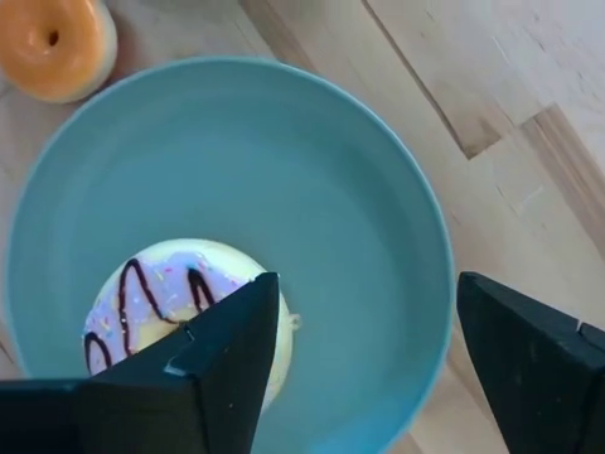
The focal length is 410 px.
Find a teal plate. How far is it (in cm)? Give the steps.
Position in the image: (223, 150)
Edges: (30, 177), (451, 320)
Apparent size = √((451 − 30)² + (320 − 177)²) = 445 px
Physical size ≈ 18.2 cm
Depth = focal length × physical size ÷ apparent size = 410 × 18.2 ÷ 445 = 16.8 cm
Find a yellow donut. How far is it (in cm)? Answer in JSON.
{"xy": [53, 37], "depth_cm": 17.0}
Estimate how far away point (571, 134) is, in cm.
17.2
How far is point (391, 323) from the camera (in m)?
0.178
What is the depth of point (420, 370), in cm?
16.9
